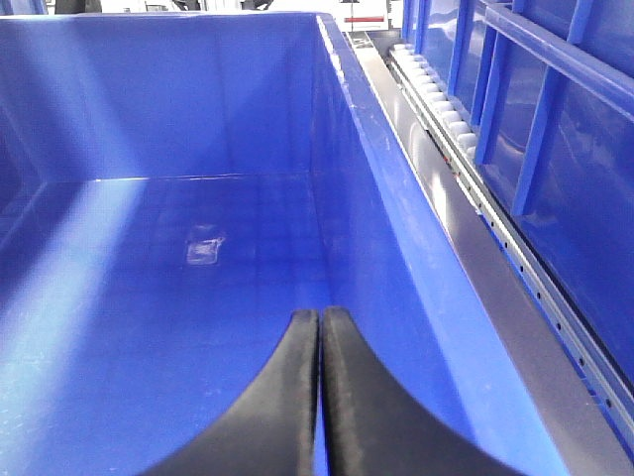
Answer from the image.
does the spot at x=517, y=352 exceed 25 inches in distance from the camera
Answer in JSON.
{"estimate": false}

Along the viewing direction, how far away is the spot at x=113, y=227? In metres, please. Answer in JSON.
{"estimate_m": 0.466}

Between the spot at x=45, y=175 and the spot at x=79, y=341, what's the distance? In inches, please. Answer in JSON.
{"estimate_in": 9.9}

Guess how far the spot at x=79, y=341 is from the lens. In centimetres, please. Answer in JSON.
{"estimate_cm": 35.2}

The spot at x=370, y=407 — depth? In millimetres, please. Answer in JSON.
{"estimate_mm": 75}

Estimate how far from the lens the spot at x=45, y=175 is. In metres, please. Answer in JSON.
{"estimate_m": 0.526}

